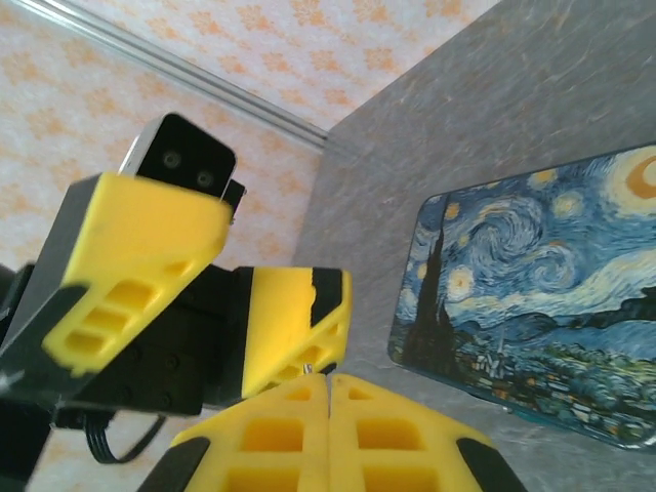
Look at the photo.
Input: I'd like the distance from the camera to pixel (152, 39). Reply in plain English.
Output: The range from the camera to pixel (152, 39) is 28.0in.
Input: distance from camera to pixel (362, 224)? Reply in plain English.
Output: Pixel (362, 224) appears at a camera distance of 21.9in.
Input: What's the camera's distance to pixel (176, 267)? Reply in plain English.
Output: The depth of pixel (176, 267) is 4.0in.
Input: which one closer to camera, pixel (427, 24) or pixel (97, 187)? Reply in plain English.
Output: In the depth comparison of pixel (427, 24) and pixel (97, 187), the closer one is pixel (97, 187).
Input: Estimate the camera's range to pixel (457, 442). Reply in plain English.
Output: The depth at pixel (457, 442) is 2.5in.
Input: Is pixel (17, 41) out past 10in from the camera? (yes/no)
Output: yes
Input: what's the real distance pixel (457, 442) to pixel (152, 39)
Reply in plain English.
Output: The real-world distance between pixel (457, 442) and pixel (152, 39) is approximately 32.8in.
